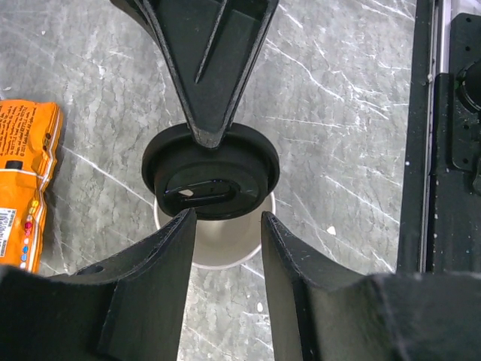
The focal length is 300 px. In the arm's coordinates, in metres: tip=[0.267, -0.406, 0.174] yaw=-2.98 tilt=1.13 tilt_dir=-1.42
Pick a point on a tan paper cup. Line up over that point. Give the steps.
Tan paper cup: at (229, 242)
Spot straight below the gripper: (229, 237)
Offset right in the picture ≈ 0.001 m
Offset up in the picture ≈ -0.006 m
Picture right, in the arm's axes = (cos(yaw), sin(yaw)) = (cos(-2.98), sin(-2.98)) = (-0.987, -0.161)
Picture up, in the arm's axes = (-sin(yaw), cos(yaw)) = (0.161, -0.987)
Move = offset right × picture right + offset up × picture up = 0.001 × (-0.987, -0.161) + (-0.006) × (0.161, -0.987) = (-0.002, 0.006) m
New position = tip + move = (0.267, -0.406) + (-0.002, 0.006) = (0.265, -0.400) m
Length of the move = √((-0.002)² + 0.006²) = 0.006 m
Lined up already (within 0.02 m)? 0.006 < 0.02, so yes
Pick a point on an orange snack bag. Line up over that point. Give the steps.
Orange snack bag: at (31, 125)
Spot straight below the gripper: (229, 237)
Offset right in the picture ≈ -0.183 m
Offset up in the picture ≈ 0.093 m
Picture right, in the arm's axes = (cos(yaw), sin(yaw)) = (cos(-2.98), sin(-2.98)) = (-0.987, -0.161)
Picture up, in the arm's axes = (-sin(yaw), cos(yaw)) = (0.161, -0.987)
Move = offset right × picture right + offset up × picture up = -0.183 × (-0.987, -0.161) + 0.093 × (0.161, -0.987) = (0.196, -0.062) m
New position = tip + move = (0.267, -0.406) + (0.196, -0.062) = (0.463, -0.468) m
Length of the move = √(0.196² + (-0.062)²) = 0.206 m
Lined up already (within 0.02 m)? 0.206 ≥ 0.02, so no
